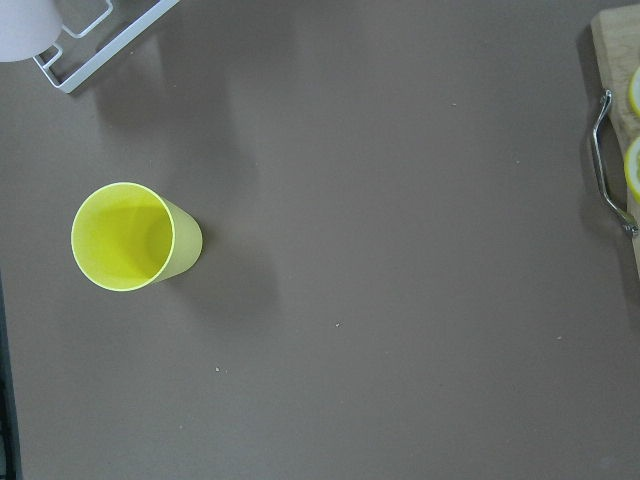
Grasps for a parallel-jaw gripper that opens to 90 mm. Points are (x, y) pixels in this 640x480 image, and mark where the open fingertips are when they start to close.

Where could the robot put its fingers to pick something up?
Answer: [[133, 300], [151, 178]]

